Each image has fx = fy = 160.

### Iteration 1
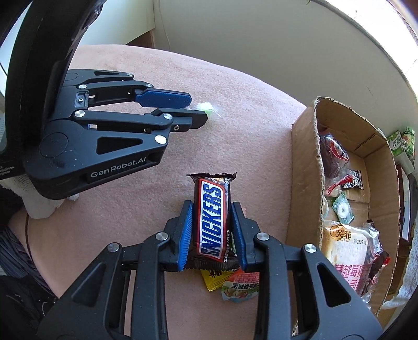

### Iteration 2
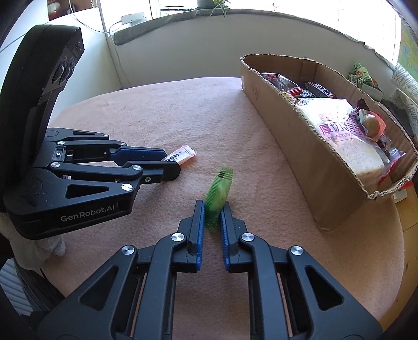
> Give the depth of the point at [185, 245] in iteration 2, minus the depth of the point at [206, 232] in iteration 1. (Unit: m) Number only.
-0.025
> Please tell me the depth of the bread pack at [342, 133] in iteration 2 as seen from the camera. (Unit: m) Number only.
0.109
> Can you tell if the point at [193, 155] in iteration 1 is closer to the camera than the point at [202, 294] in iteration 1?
no
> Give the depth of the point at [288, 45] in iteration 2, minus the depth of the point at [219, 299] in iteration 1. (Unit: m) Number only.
0.364
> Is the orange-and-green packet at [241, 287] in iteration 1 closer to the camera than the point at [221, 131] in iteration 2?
yes
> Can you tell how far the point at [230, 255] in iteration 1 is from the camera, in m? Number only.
0.097
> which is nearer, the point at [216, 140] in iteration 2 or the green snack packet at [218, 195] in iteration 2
green snack packet at [218, 195] in iteration 2
